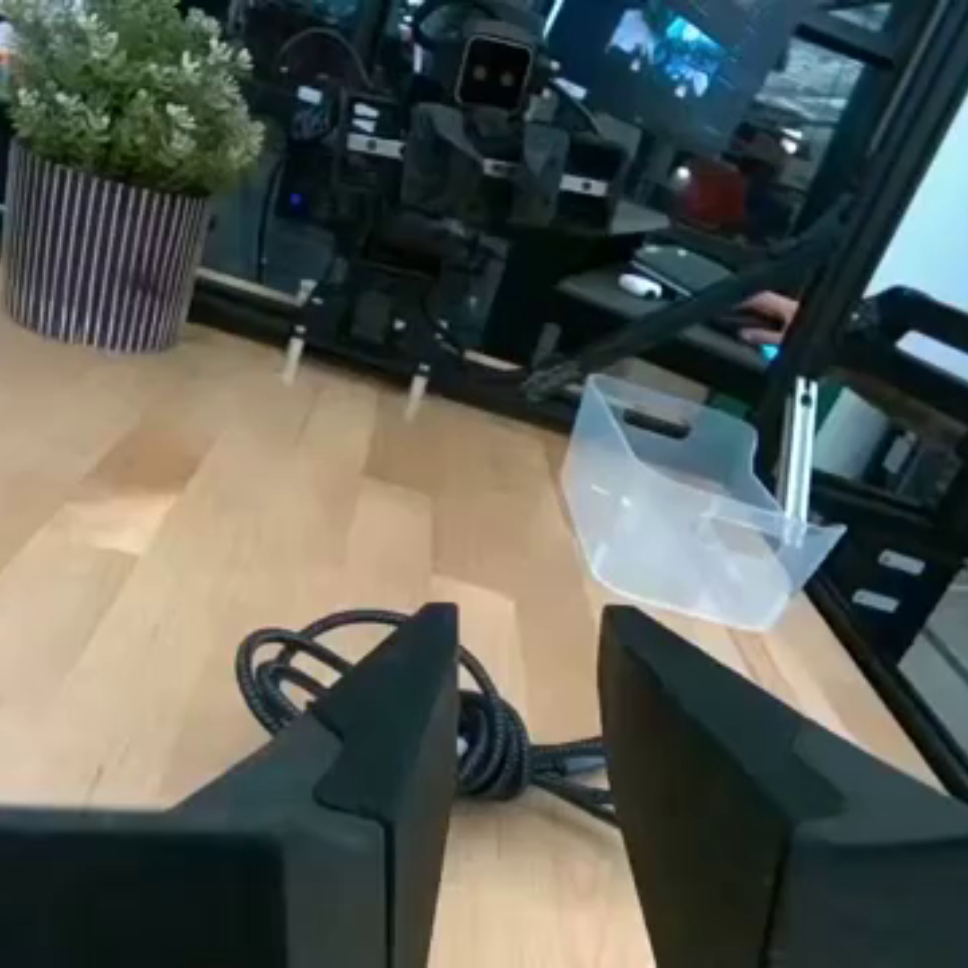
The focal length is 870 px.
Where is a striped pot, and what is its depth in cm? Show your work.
Position in the image: (103, 237)
Opposite edges: (75, 340), (111, 180)
Size in pixels = sqrt((111 - 75)^2 + (340 - 180)^2) = 164 px
True size ≈ 11.3 cm
Distance = focal length * true size / size in pixels = 870 * 11.3 / 164 = 59.9 cm
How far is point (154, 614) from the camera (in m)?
0.377
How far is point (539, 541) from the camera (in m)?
0.562
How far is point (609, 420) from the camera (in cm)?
57.8
